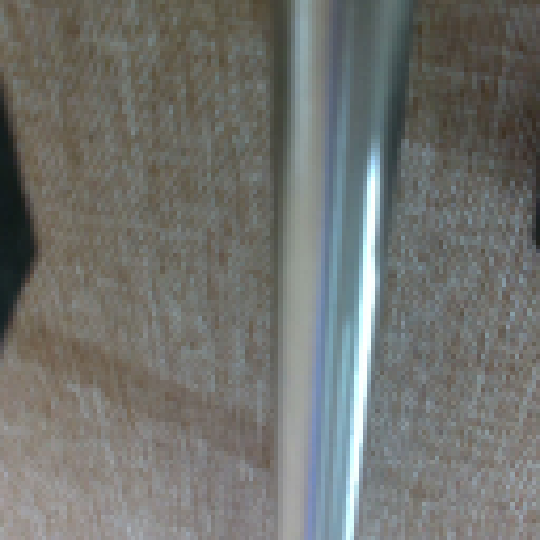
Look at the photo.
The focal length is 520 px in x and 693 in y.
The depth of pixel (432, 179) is 7.0 centimetres.
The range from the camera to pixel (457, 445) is 9.2 centimetres.
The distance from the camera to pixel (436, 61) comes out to 6.3 centimetres.
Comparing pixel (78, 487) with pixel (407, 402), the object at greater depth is pixel (78, 487).
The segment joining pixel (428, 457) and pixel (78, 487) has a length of 7.6 centimetres.
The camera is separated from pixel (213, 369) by 9.4 centimetres.
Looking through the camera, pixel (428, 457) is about 9.5 centimetres away.
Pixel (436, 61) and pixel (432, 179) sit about 1.2 centimetres from each other.
